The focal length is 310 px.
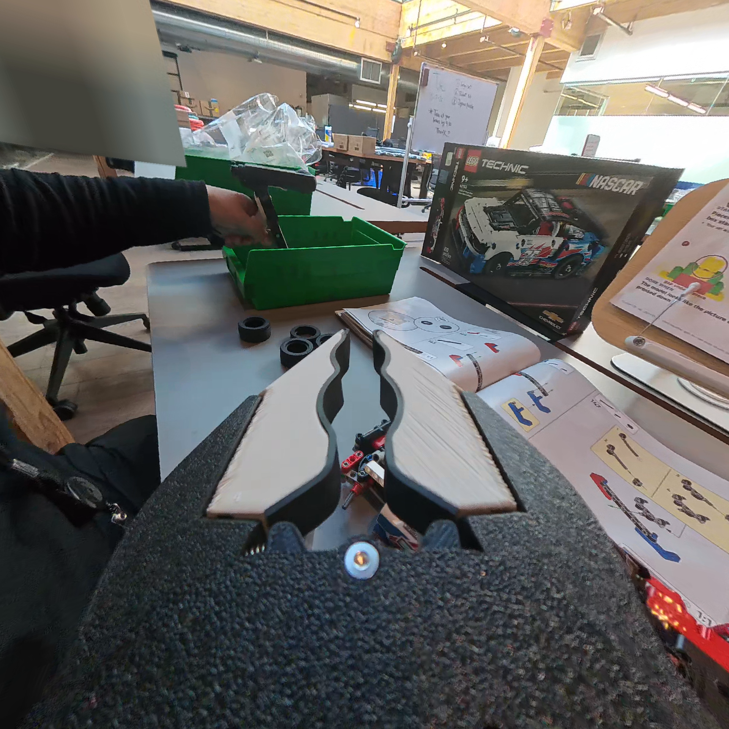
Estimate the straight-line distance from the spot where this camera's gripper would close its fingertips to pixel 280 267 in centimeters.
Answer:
37.1

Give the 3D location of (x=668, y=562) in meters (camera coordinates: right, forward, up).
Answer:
(0.244, 0.246, -0.159)

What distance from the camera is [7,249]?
0.349 m

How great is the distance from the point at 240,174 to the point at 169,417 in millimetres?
383

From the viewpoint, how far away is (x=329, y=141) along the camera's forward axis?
4081mm

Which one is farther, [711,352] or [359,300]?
[359,300]

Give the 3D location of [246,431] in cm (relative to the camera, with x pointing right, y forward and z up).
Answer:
(-3.2, 8.2, -1.8)

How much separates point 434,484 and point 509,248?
67.7 centimetres

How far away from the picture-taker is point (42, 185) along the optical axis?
35.8 cm

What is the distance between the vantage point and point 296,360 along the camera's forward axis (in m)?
0.387

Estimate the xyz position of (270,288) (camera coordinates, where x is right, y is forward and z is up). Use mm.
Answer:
(-150, 488, 122)

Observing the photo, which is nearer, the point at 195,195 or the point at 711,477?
the point at 711,477

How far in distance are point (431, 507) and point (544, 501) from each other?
0.078 feet

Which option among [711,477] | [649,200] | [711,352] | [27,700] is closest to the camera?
[27,700]

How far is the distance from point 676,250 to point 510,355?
25.3cm

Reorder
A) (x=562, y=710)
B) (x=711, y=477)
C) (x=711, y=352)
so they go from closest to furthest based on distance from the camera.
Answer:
1. (x=562, y=710)
2. (x=711, y=477)
3. (x=711, y=352)

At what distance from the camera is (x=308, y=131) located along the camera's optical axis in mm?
688

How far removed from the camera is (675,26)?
4571 millimetres

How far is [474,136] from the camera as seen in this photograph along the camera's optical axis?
3114mm

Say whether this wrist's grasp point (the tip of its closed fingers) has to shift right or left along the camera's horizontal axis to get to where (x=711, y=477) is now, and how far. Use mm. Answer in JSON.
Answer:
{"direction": "right", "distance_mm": 364}

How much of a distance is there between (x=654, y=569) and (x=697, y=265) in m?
0.374

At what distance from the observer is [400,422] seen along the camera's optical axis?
87mm

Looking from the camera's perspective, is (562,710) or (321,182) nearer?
(562,710)

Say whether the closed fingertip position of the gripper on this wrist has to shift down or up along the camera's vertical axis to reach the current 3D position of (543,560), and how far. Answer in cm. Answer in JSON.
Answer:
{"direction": "down", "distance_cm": 5.0}

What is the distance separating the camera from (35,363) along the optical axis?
4.294ft

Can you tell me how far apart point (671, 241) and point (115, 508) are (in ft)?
2.370

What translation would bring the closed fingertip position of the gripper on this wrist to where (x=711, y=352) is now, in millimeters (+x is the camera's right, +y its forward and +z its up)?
(410, 208, 1)
